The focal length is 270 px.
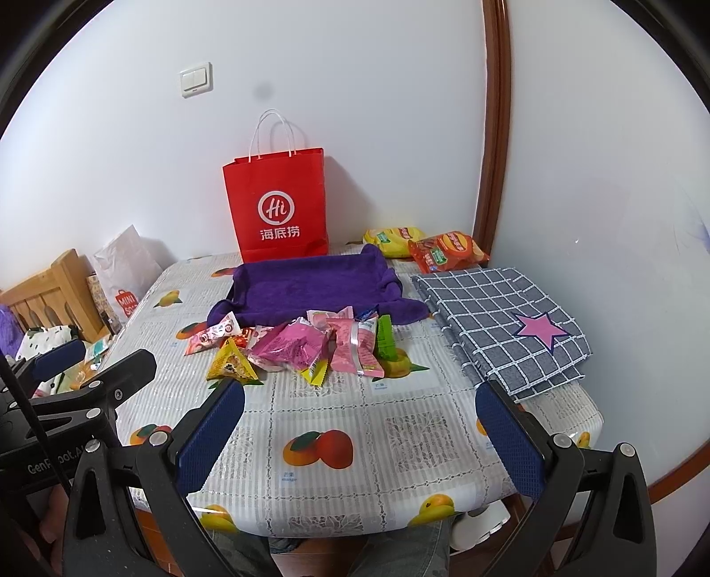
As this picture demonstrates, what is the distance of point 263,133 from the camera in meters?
0.560

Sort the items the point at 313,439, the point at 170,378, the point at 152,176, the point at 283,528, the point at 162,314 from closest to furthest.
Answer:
the point at 283,528 → the point at 313,439 → the point at 170,378 → the point at 162,314 → the point at 152,176

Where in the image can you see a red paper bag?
[278,208]

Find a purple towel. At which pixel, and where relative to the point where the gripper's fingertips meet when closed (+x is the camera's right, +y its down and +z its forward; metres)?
[310,284], offset (-0.109, -0.075, 0.452)

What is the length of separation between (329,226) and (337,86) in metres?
0.390

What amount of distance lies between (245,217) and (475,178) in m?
0.649

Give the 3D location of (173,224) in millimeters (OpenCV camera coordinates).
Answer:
(-559, -232, 652)

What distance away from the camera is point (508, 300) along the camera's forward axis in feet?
1.626

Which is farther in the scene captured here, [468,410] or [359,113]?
[359,113]

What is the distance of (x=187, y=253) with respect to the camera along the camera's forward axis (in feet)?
2.354

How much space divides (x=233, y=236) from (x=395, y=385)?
624 mm

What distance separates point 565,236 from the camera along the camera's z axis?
0.468 m

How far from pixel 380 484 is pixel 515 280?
507 mm

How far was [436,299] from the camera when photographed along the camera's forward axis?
1.578ft

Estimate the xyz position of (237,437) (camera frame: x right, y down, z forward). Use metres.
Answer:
(-0.156, 0.171, 0.290)

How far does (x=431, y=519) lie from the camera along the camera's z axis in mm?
226

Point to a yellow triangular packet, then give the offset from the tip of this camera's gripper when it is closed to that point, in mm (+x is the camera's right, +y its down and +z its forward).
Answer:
[230,366], offset (-186, 55, 221)

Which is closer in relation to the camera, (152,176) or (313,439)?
(313,439)

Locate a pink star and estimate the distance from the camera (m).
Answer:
[544, 330], 0.402 m

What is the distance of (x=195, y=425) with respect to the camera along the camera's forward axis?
0.072 meters

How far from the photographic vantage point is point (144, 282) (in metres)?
0.615
